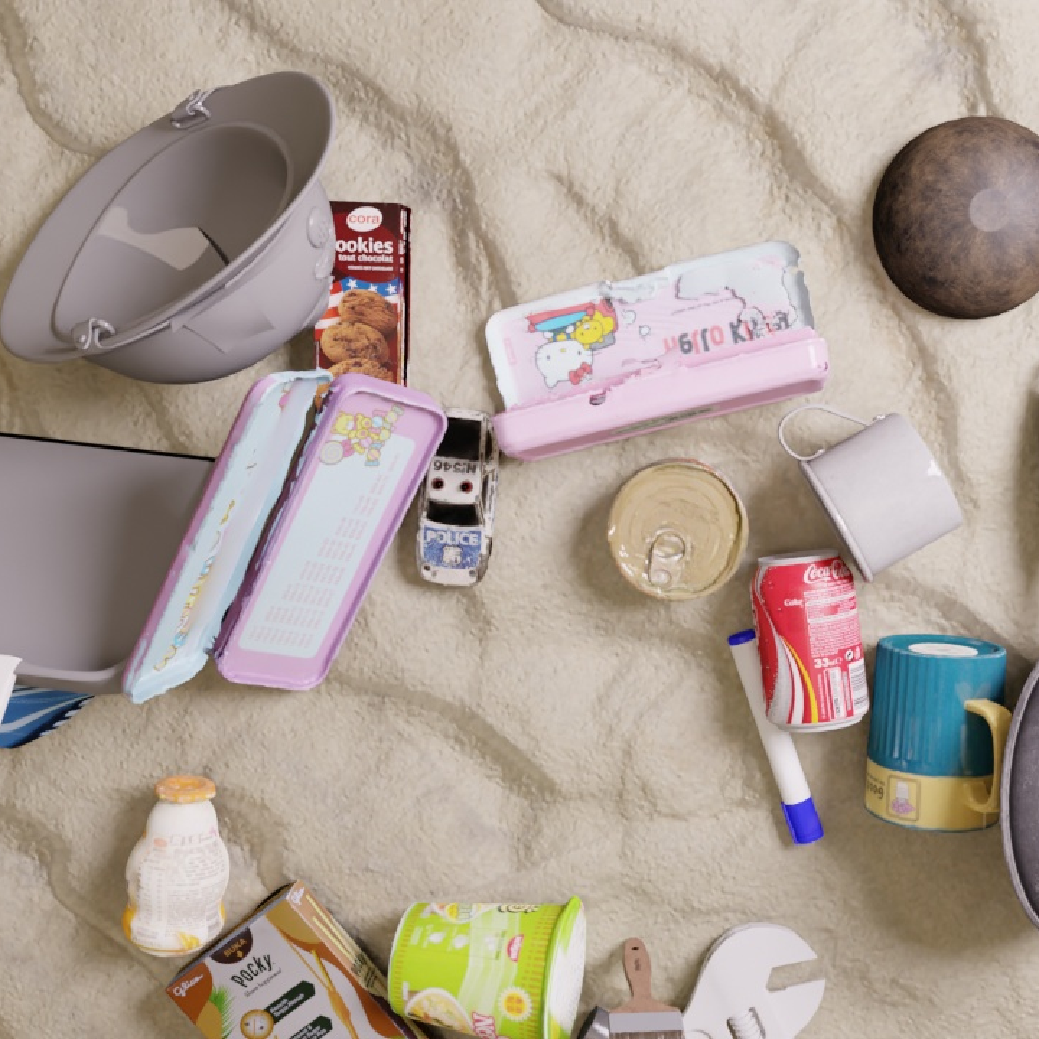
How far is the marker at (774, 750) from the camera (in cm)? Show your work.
Edges: (742, 631), (809, 843)
Actual span across the view ≈ 14.3 cm
Span in pixels = √((809 - 742)² + (843 - 631)²) = 222 px
Focal length ≈ 1320 px
Distance = focal length · actual span / span in pixels = 1320 · 14.3 / 222 = 85.0 cm
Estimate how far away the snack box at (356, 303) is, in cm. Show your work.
Edges: (368, 203), (362, 374)
Actual span across the view ≈ 10.5 cm
Span in pixels = √((368 - 362)² + (374 - 203)²) = 171 px
Distance = focal length · actual span / span in pixels = 1320 · 10.5 / 171 = 81.1 cm
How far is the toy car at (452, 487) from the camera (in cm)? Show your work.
Edges: (465, 410), (449, 587)
Actual span across the view ≈ 11.0 cm
Span in pixels = √((465 - 449)² + (587 - 410)²) = 178 px
Distance = focal length · actual span / span in pixels = 1320 · 11.0 / 178 = 81.6 cm
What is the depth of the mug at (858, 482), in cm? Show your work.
Edges: (810, 403), (903, 559)
Actual span across the view ≈ 10.9 cm
Span in pixels = √((903 - 810)² + (559 - 403)²) = 182 px
Distance = focal length · actual span / span in pixels = 1320 · 10.9 / 182 = 79.1 cm
